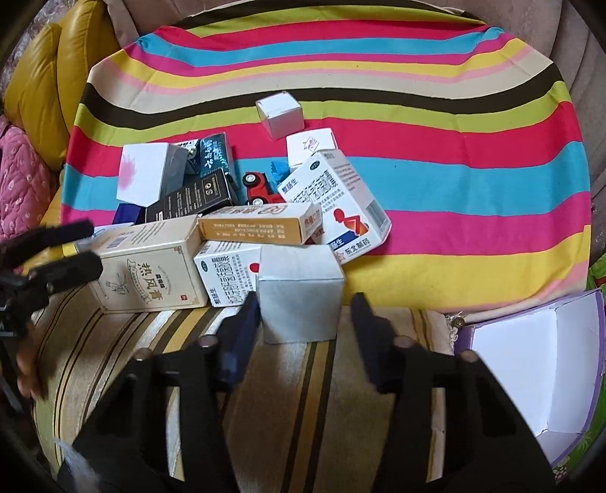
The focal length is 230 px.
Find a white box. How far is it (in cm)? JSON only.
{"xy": [354, 226], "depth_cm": 14.0}
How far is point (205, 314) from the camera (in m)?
0.138
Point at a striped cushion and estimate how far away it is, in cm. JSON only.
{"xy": [306, 420], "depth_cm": 8.2}
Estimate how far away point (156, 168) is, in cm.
18.3
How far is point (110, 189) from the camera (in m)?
0.257
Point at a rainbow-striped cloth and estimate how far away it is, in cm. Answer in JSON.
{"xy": [457, 124], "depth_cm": 24.3}
